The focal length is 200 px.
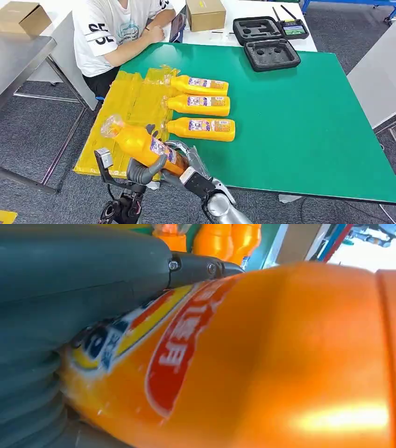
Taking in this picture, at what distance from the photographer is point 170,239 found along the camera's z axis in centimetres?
28.5
